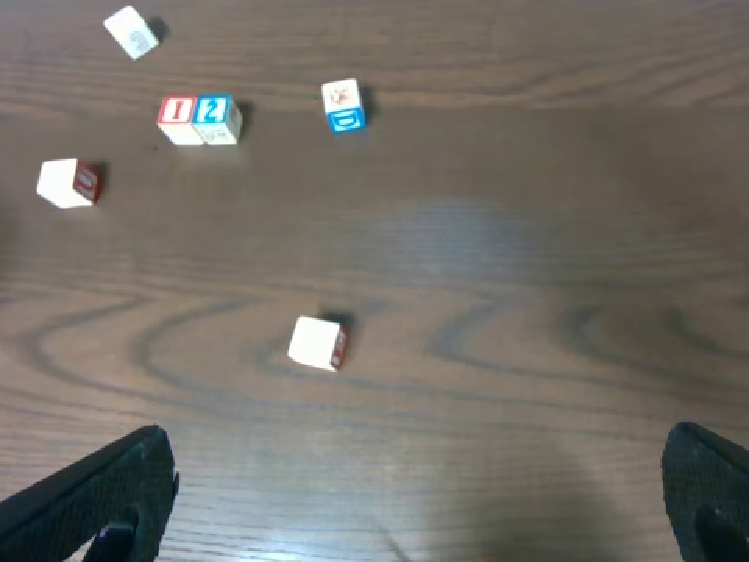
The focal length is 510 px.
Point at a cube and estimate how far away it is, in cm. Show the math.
Location: (319, 337)
Opposite edges: (292, 338), (343, 348)
Apparent size = sqrt((343 - 292)**2 + (348 - 338)**2) = 52 px
Physical size ~ 3.6 cm
Distance = focal length * physical size / apparent size = 510 * 3.6 / 52 = 35.3 cm
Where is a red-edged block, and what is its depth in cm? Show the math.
Location: (177, 127)
Opposite edges: (181, 96), (181, 144)
Apparent size = 144 - 96 = 48 px
Physical size ~ 4.1 cm
Distance = focal length * physical size / apparent size = 510 * 4.1 / 48 = 43.6 cm
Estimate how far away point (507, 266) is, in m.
0.393
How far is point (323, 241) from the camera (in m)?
0.412
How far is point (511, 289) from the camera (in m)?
0.386
